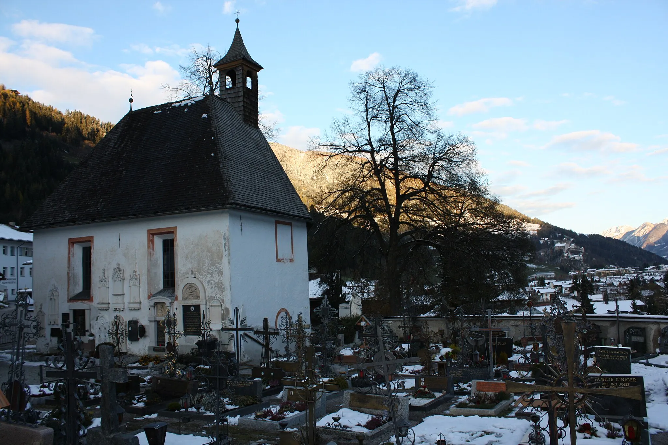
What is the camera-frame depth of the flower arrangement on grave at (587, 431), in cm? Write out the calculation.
Edge pixels: (580, 424), (597, 437)
True span across the line of sight ≈ 33.4 cm
Apparent span = sqrt((597 - 580)^2 + (437 - 424)^2) = 21 px
Focal length ≈ 510 px
Distance from the camera = focal length * true span / apparent span = 510 * 33.4 / 21 = 811.1 cm
